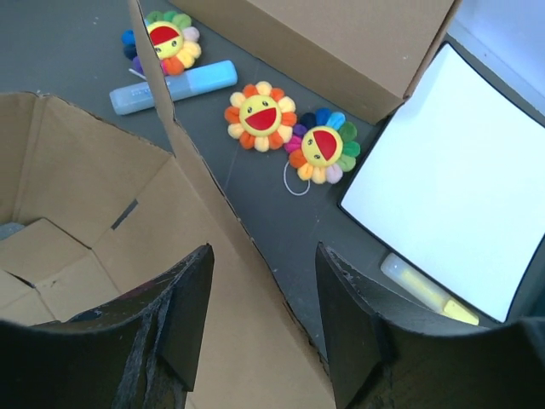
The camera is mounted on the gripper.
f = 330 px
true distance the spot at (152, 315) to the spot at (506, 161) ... 402mm.
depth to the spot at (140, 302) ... 85mm.
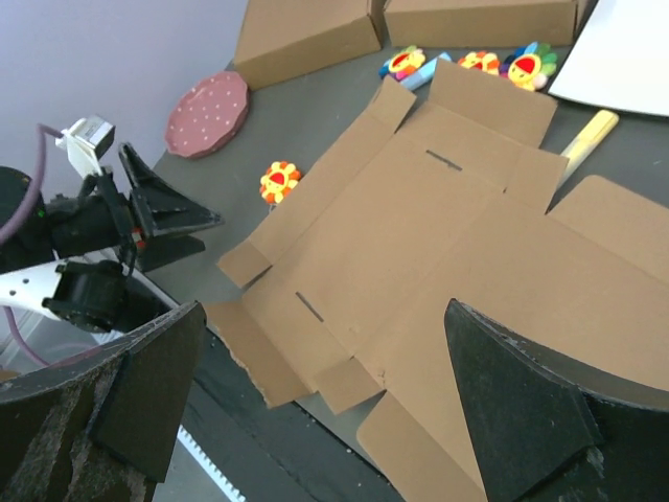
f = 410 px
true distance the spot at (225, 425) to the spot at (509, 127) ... 507mm.
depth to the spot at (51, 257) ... 387mm.
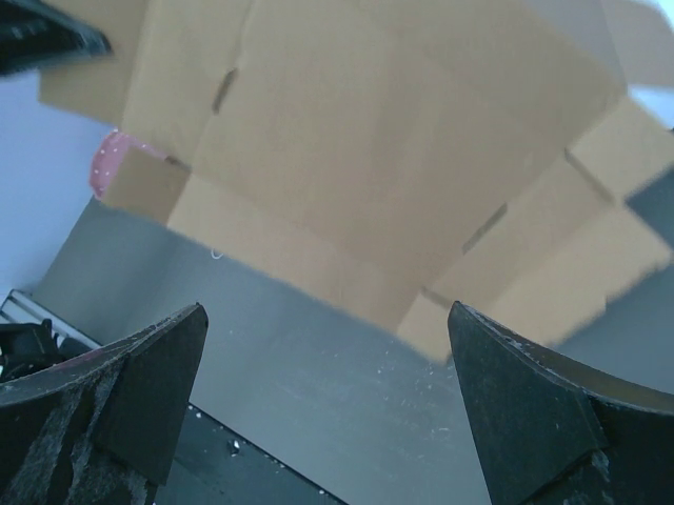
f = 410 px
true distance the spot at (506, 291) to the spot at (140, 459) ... 329mm.
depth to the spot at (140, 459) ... 99mm.
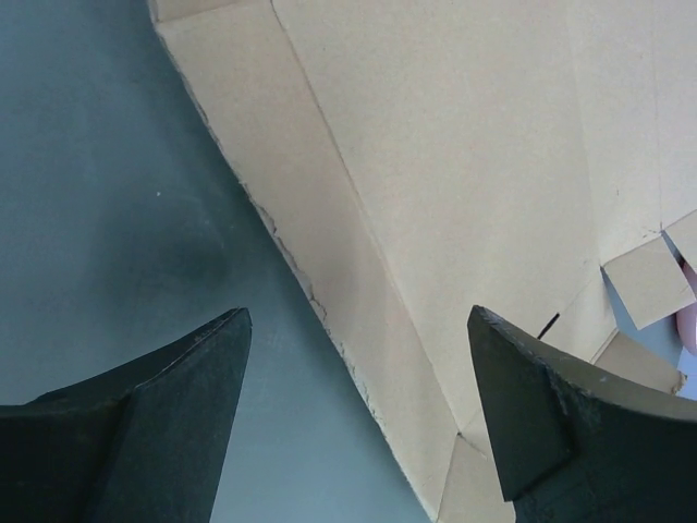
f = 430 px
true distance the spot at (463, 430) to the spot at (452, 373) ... 46mm.
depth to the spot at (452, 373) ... 258mm.
